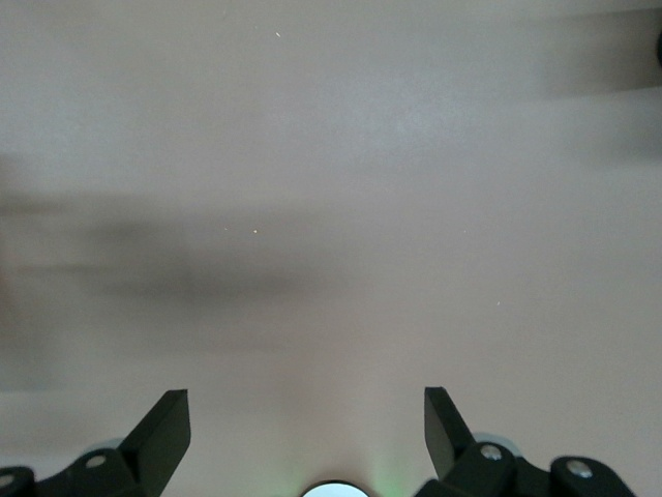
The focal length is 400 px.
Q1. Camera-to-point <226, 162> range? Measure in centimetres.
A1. 57.8 cm

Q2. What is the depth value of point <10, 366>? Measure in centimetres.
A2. 66.0 cm

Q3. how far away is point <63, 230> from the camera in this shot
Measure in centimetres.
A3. 60.7 cm

